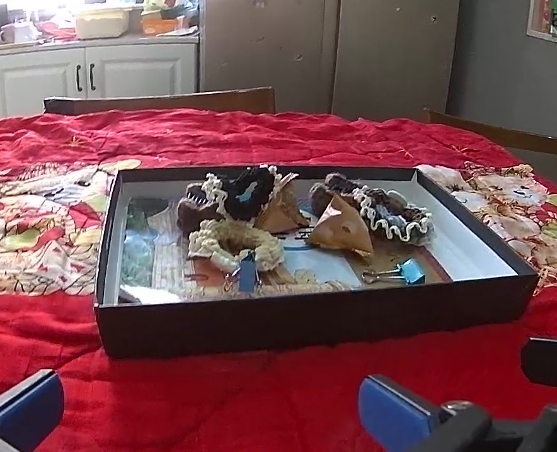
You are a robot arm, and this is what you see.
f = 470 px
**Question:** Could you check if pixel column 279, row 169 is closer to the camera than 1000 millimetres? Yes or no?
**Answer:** yes

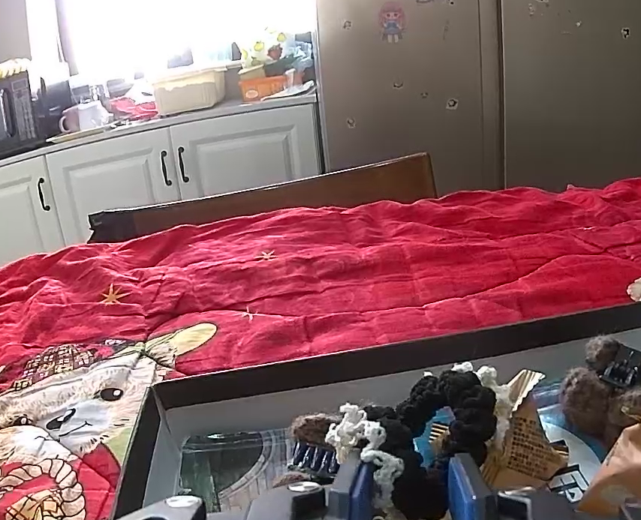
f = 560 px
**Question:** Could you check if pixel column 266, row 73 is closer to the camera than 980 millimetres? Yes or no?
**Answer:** no

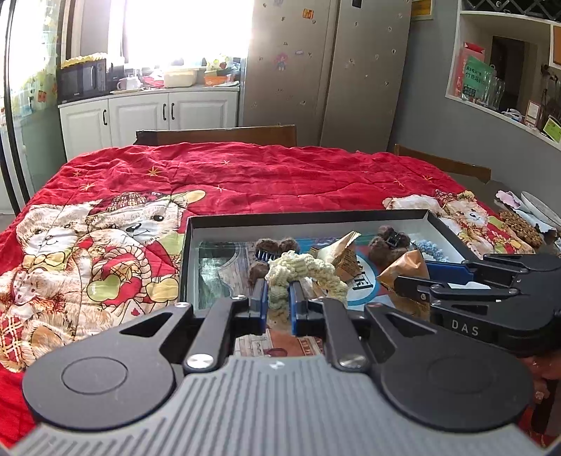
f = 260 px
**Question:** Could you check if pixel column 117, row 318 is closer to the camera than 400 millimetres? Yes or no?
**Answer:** yes

